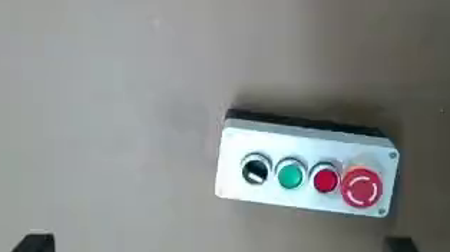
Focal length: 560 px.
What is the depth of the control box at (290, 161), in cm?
53.5
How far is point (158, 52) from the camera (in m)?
0.576
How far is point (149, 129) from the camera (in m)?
0.592
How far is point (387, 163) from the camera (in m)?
0.529
